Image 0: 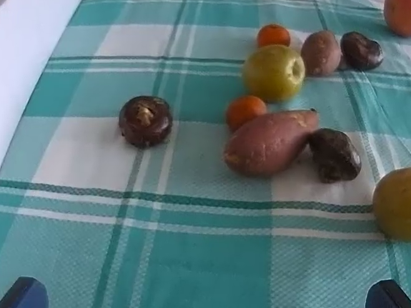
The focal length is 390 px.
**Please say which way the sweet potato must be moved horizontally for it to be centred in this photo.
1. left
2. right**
1

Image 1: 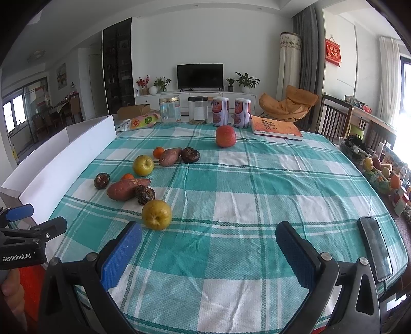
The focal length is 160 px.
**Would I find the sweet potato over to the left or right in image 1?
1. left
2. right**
1

